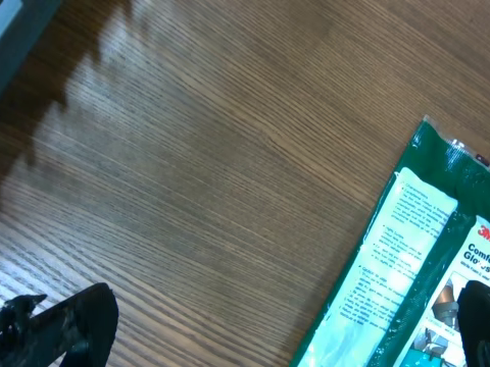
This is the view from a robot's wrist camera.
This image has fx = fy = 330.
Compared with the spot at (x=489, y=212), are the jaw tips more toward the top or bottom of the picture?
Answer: bottom
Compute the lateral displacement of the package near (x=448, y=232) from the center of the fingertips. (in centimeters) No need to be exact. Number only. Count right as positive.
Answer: 12
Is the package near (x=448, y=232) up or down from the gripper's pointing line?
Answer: down
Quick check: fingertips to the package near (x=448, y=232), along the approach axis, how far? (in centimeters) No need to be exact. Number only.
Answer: 14
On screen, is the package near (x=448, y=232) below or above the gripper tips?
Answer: above
